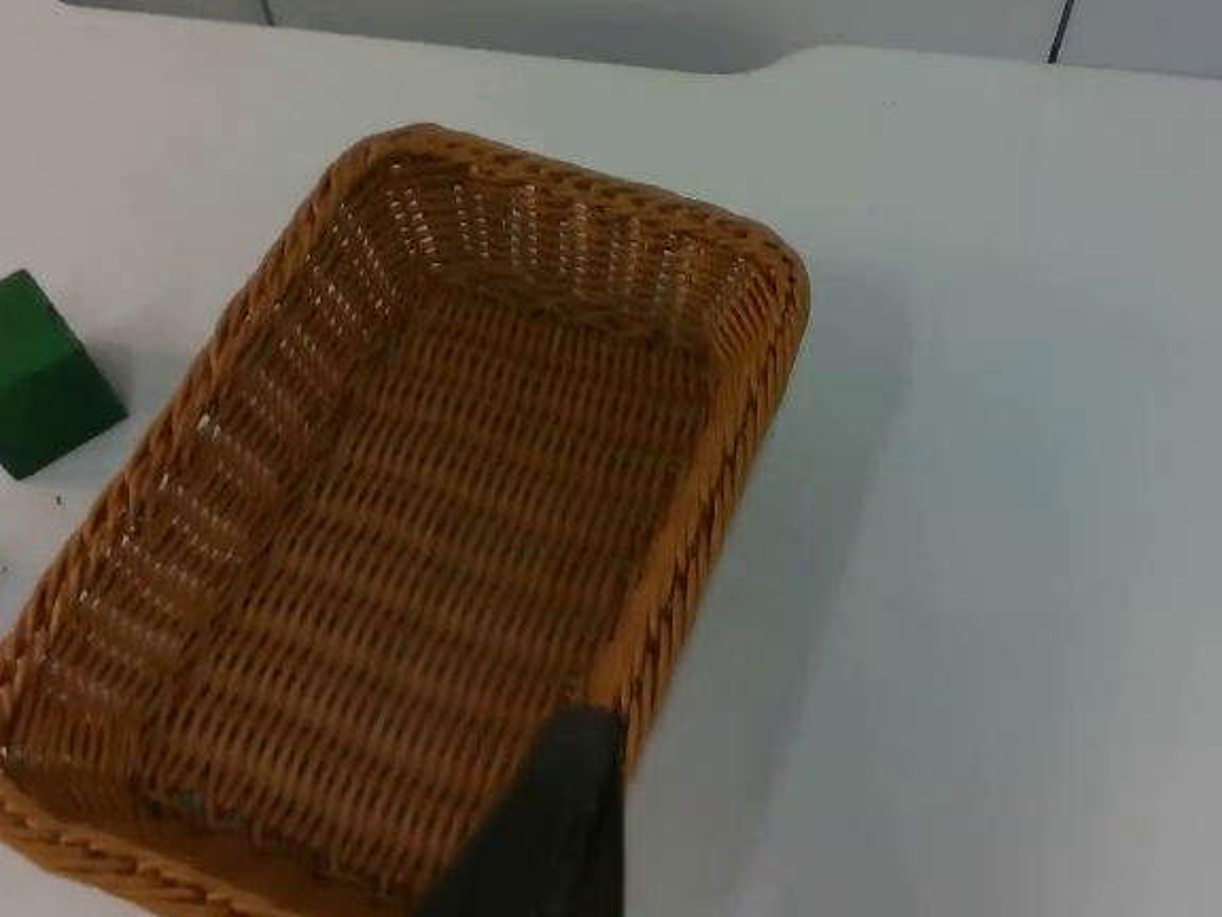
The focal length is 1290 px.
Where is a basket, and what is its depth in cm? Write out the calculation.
Position in the image: (737, 446)
Edge pixels: (126, 462), (686, 639)
Size in pixels = √((686 − 126)² + (639 − 462)²) = 587 px
Physical size ≈ 19.7 cm
Depth = focal length × physical size ÷ size in pixels = 1290 × 19.7 ÷ 587 = 43.3 cm
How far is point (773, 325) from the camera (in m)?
0.466
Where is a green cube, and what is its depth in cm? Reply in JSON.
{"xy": [47, 402], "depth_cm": 48.5}
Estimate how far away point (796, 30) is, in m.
0.631
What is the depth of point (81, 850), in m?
0.370
